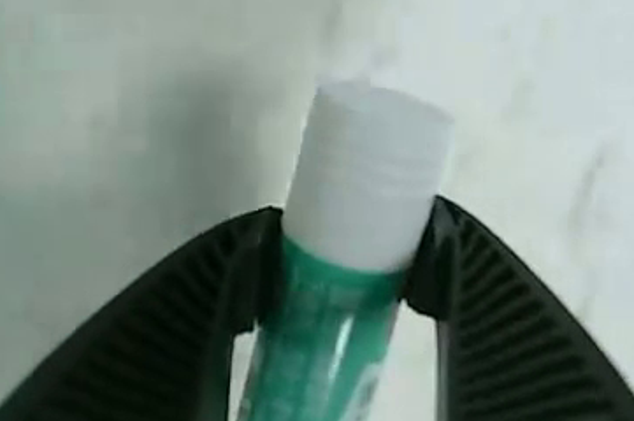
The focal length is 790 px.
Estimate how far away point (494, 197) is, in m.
0.162
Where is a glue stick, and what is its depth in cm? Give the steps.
Pixel: (371, 151)
Edge pixels: (280, 296), (391, 328)
Size in pixels = √((391 − 280)² + (328 − 296)²) = 116 px
Actual size ≈ 1.9 cm
Depth = focal length × actual size ÷ size in pixels = 790 × 1.9 ÷ 116 = 12.9 cm
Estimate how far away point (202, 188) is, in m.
0.162
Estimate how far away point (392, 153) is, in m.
0.120
